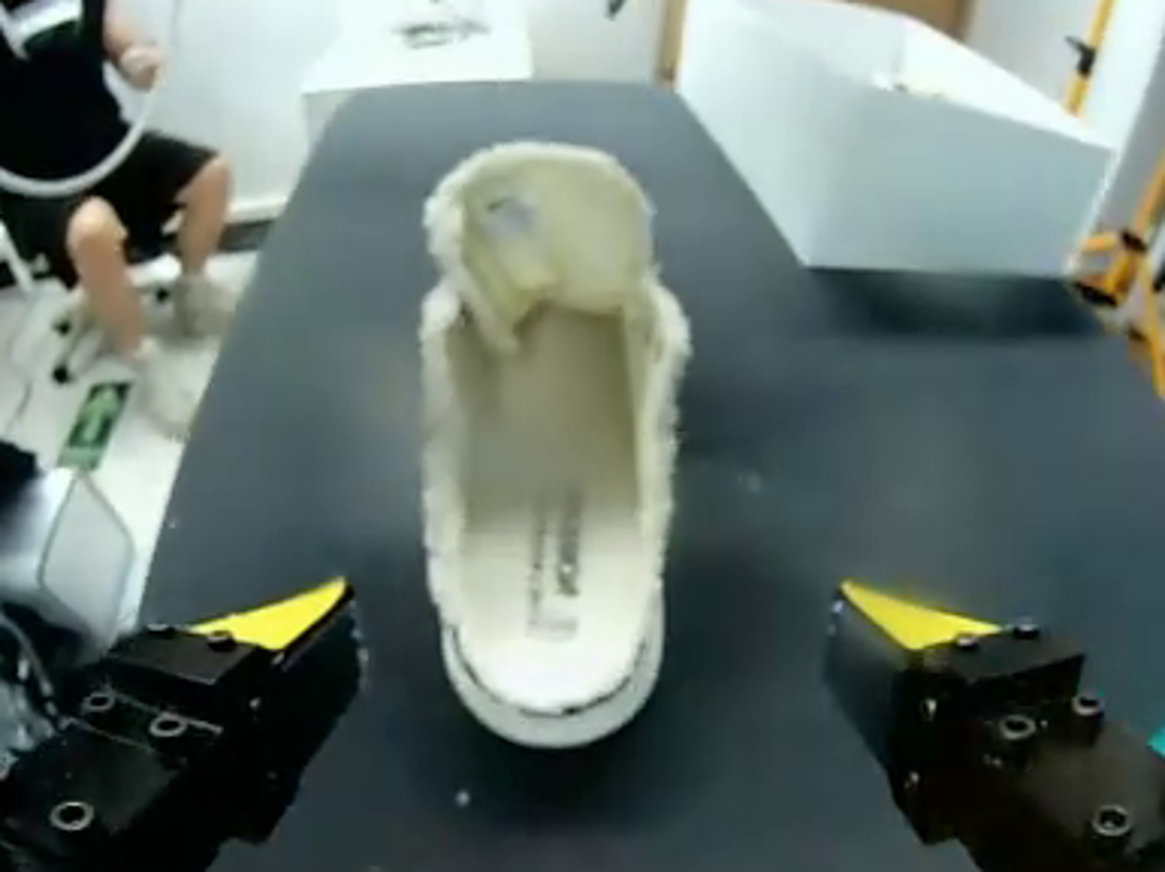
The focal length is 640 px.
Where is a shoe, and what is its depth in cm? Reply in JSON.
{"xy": [553, 336], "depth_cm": 29.3}
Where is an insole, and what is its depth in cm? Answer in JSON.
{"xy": [553, 547], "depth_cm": 23.7}
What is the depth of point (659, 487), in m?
0.20
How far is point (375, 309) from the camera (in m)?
0.37
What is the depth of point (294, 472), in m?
0.28
